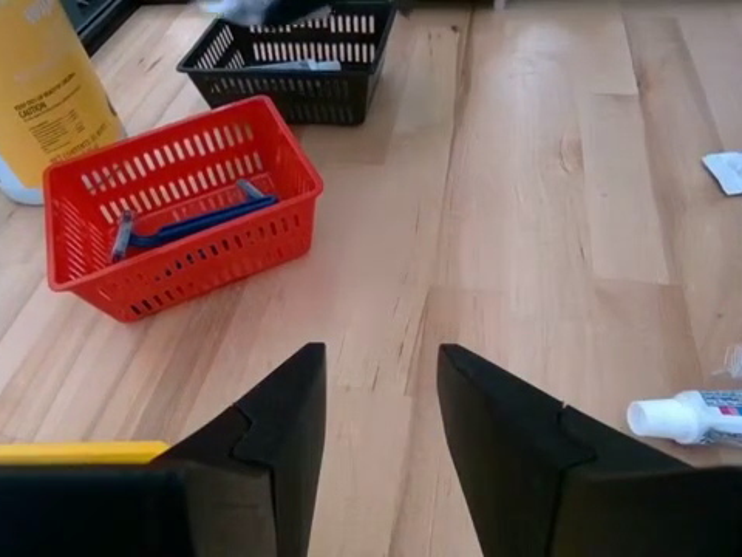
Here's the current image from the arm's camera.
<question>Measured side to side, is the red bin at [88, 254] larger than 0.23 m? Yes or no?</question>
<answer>No.</answer>
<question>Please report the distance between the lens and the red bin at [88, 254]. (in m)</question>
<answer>0.303 m from the camera.</answer>
